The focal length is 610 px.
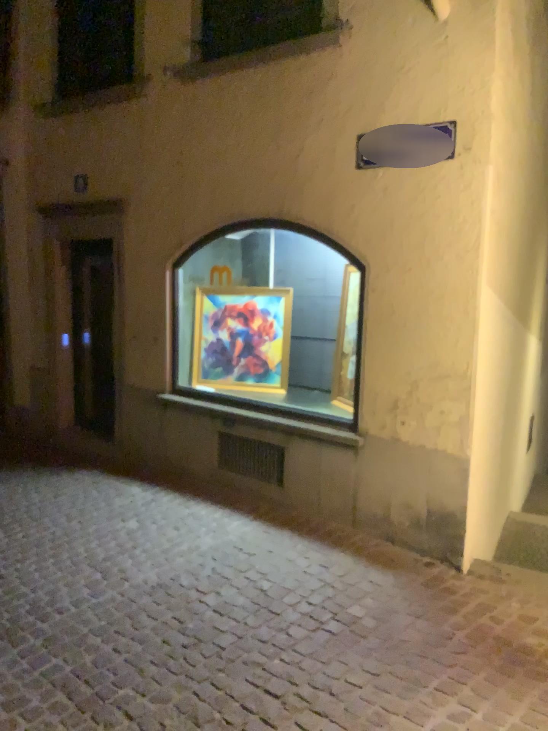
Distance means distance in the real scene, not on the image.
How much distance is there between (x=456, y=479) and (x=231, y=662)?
1698mm

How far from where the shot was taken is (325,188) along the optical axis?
412 centimetres

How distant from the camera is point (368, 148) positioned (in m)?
3.88

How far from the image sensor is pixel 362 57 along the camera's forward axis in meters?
3.88

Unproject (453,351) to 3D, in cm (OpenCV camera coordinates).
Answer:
(107, -4, 364)

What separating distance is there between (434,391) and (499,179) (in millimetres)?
1818

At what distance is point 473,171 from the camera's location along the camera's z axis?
3.43 meters

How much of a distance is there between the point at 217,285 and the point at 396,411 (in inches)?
72.0

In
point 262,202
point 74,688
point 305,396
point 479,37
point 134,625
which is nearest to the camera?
point 74,688

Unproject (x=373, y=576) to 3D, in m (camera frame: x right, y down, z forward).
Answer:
(0.58, 1.26, 3.52)

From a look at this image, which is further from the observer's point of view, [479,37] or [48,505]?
[48,505]

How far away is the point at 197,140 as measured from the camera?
15.8 ft

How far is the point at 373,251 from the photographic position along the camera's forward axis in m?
3.93

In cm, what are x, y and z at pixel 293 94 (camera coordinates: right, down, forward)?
(15, -181, 424)

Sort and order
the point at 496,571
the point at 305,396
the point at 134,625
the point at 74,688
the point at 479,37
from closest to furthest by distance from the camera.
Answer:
the point at 74,688 < the point at 134,625 < the point at 479,37 < the point at 496,571 < the point at 305,396

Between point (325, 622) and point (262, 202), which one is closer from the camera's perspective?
point (325, 622)

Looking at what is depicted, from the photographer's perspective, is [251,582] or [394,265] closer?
[251,582]

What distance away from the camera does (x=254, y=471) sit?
4742 mm

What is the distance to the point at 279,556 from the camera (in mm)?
3760

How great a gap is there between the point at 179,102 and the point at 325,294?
2.02 m

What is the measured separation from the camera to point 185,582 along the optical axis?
345 centimetres

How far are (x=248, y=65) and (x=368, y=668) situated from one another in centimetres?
394

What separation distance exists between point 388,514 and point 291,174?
2402 millimetres
